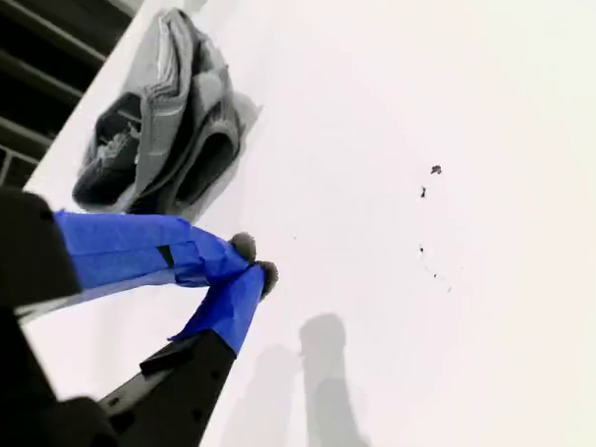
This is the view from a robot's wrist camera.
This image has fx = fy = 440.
lens-to-surface at (263, 311) distance: 18.3 cm
the surface at (360, 382) camera range: 14.0 cm
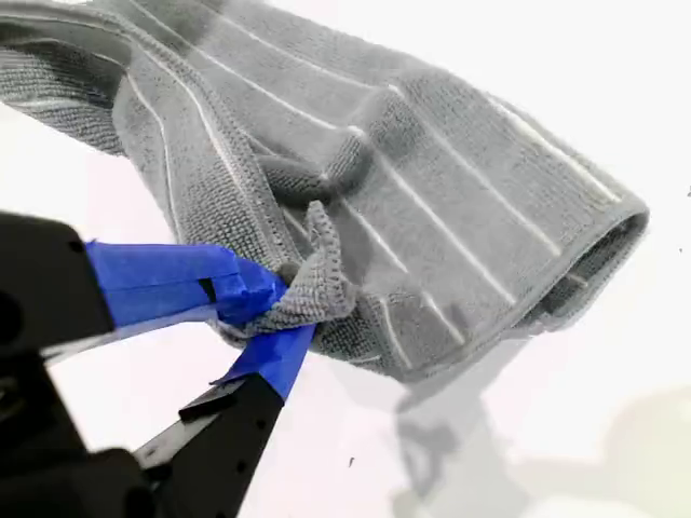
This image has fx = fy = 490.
lens-to-surface at (553, 498) distance: 20.3 cm
the surface at (574, 401) camera range: 20.0 cm
